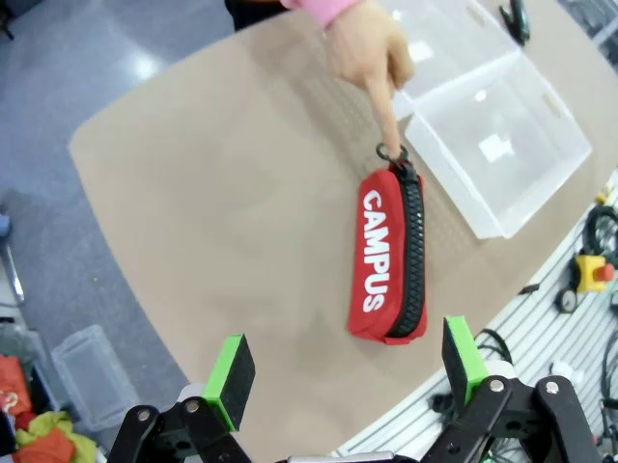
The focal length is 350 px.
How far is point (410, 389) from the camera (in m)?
0.42
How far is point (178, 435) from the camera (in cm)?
8.9
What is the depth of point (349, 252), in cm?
45.3
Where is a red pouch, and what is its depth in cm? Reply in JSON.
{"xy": [387, 311], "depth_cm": 35.4}
